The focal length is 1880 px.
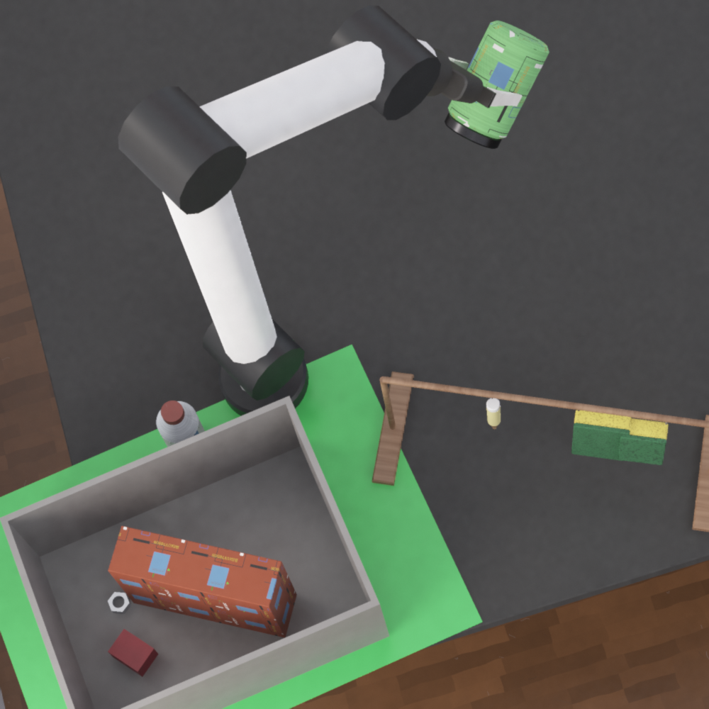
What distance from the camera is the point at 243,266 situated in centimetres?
220.8

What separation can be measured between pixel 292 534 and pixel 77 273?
0.509 metres

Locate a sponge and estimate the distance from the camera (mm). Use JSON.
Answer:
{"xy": [644, 442], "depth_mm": 2354}

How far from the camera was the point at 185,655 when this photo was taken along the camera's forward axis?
2.470m

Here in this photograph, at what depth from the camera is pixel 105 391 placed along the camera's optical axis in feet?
8.607

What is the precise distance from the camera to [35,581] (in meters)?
2.400

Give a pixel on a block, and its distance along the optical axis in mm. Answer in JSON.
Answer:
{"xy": [132, 652], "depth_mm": 2444}

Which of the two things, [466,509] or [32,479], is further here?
[32,479]

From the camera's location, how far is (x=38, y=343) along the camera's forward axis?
360.0cm

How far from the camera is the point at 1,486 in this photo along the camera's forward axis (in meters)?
3.498

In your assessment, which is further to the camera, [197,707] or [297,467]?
[297,467]

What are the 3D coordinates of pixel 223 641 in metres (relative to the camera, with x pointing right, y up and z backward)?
(-0.172, -0.378, -2.472)

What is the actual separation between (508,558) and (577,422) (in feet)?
0.773

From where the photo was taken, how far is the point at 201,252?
213.2 centimetres

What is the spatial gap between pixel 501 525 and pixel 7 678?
1.238 m

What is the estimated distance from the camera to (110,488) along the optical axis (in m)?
2.427

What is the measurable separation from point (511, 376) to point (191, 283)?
476 millimetres

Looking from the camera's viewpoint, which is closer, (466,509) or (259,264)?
(466,509)

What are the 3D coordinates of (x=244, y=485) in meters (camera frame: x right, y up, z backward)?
(-0.149, -0.178, -2.550)
